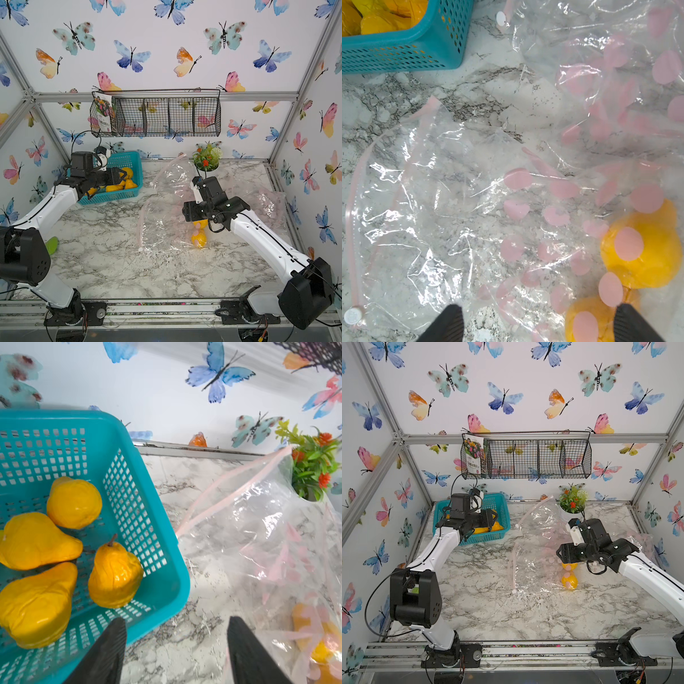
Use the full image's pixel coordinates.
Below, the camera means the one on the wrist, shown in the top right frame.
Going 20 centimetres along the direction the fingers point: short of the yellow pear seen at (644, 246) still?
No
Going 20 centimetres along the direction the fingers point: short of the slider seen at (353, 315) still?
No
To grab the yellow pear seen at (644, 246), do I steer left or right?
Right!
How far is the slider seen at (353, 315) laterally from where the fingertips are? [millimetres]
174 millimetres to the left or so.
